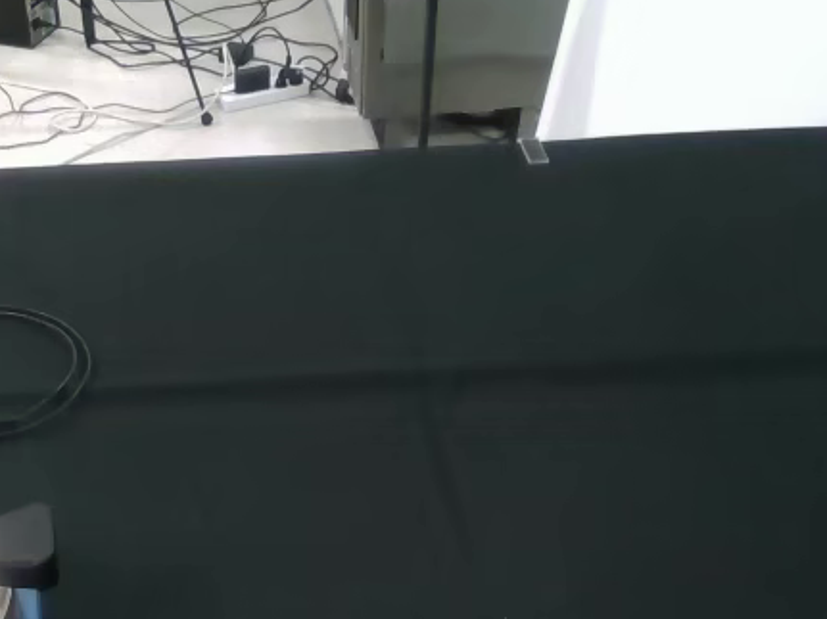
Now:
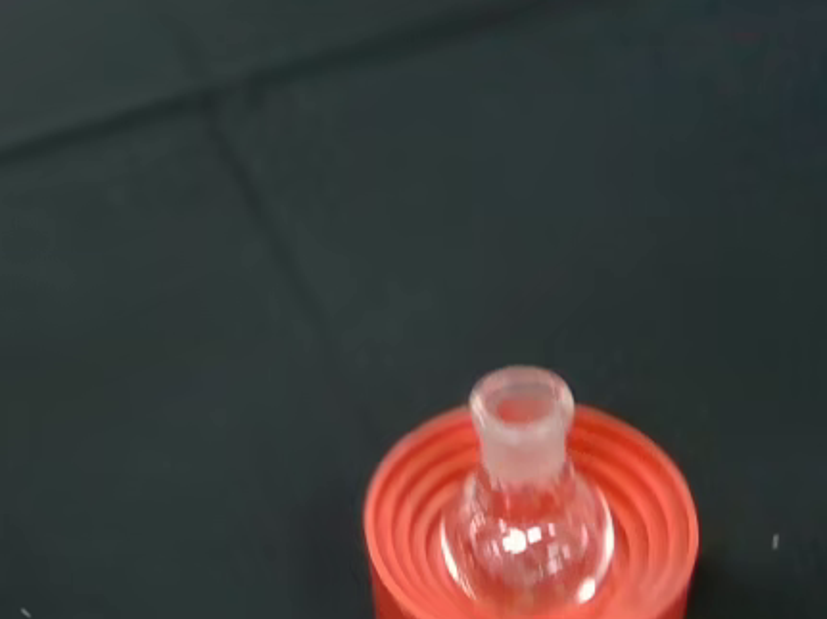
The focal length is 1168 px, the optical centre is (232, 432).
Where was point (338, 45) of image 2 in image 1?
[528, 361]
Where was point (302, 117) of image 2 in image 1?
[490, 414]
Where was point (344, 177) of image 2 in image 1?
[515, 471]
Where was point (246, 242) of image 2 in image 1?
[433, 504]
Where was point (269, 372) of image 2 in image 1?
[435, 611]
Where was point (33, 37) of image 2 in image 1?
[294, 292]
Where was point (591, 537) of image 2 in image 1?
out of view
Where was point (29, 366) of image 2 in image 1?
[260, 559]
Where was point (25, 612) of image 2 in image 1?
out of view
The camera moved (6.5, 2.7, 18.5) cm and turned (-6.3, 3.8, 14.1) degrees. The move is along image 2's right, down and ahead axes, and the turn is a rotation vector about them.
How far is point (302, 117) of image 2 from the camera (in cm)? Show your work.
In image 1: (490, 414)
Lens distortion: small
Without the rotation = (490, 414) rotated by (6.3, -3.8, -14.1) degrees = (385, 234)
Shift in y = 234 - 117 = 117 px
Pixels from centre = 234 - 432 = -198 px
Depth = (focal length * move down - pixels from centre * move ahead) / shift = (1168 * 2.7 - (-198) * 18.5) / 117 = (3153.6 - (-3663)) / 117 = 6816.6 / 117 = 58.3 cm
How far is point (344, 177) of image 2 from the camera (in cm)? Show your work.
In image 1: (515, 471)
Lens distortion: small
Without the rotation = (515, 471) rotated by (6.3, -3.8, -14.1) degrees = (421, 284)
Shift in y = 284 - 177 = 107 px
Pixels from centre = 284 - 432 = -148 px
Depth = (focal length * move down - pixels from centre * move ahead) / shift = (1168 * 2.7 - (-148) * 18.5) / 107 = (3153.6 - (-2738)) / 107 = 5891.6 / 107 = 55.1 cm
